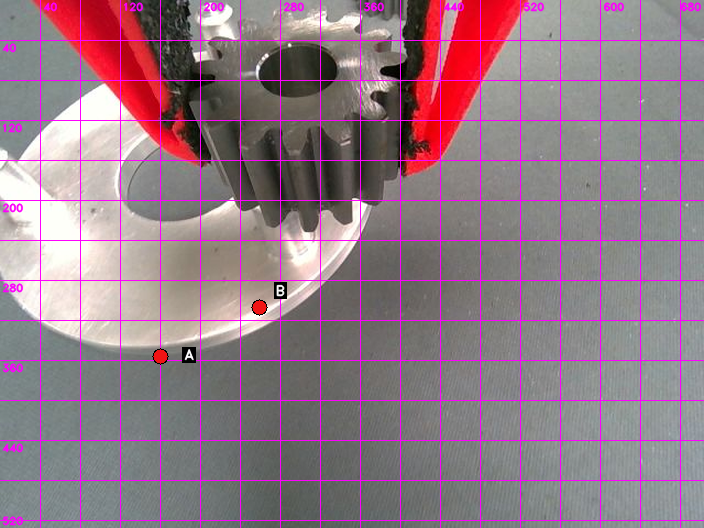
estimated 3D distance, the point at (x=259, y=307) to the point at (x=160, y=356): 0.03 metres
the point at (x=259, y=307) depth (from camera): 0.12 metres
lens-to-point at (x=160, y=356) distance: 0.12 metres
